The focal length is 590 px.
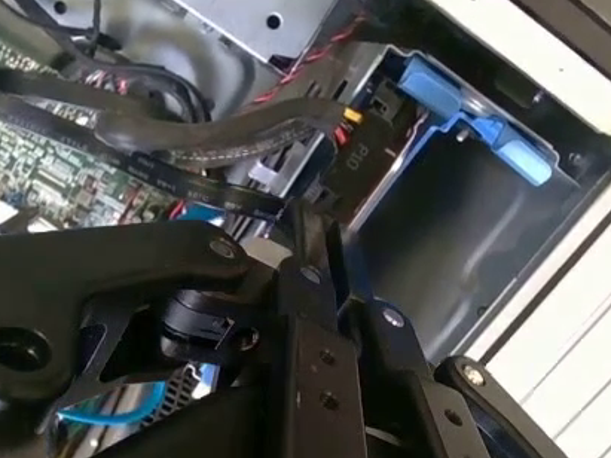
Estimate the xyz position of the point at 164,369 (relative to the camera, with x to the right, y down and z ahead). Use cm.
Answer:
(-2.5, 2.5, 10.3)

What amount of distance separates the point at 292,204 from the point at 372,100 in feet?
0.12

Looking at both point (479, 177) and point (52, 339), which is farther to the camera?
point (479, 177)

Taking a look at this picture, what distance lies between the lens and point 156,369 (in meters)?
0.10

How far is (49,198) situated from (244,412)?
0.25 metres

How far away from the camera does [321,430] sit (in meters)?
0.08

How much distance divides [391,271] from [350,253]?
0.11 m

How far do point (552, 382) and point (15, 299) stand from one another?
0.36 m

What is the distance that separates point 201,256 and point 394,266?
15.6cm

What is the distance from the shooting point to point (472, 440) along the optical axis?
0.09 metres

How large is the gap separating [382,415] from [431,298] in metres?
0.11

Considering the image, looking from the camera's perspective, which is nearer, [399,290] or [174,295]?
[174,295]

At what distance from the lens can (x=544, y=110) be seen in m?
0.16

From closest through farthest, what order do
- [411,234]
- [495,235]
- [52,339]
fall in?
[52,339]
[495,235]
[411,234]

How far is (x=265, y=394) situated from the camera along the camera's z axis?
88 mm

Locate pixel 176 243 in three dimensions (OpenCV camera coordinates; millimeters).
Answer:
(-24, 3, 107)

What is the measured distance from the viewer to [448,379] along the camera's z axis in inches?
4.49

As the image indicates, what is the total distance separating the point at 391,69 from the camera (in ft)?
0.52

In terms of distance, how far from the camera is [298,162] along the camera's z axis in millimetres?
180

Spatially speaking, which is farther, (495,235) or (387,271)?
(387,271)

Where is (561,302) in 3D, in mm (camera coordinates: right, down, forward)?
(152, 44, 349)

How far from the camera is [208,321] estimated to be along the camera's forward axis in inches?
4.24

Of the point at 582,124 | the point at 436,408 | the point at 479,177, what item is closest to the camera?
the point at 436,408
